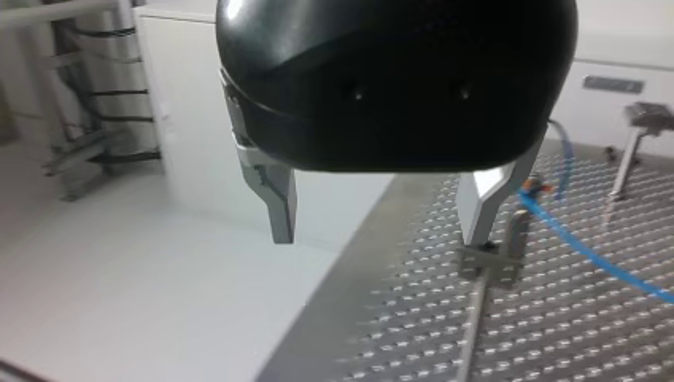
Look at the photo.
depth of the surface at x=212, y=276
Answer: Approximately 5 feet
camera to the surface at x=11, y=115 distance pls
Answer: Approximately 8 feet
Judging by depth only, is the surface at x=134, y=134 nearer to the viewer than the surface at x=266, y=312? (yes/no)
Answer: No
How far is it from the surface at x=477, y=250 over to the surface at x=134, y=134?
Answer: Approximately 7 feet
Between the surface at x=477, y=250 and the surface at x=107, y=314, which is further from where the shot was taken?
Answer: The surface at x=107, y=314
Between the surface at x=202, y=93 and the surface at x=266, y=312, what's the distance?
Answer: Approximately 2 feet
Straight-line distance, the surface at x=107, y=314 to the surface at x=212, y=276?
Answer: Approximately 1 foot
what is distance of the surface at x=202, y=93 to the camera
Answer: Approximately 5 feet
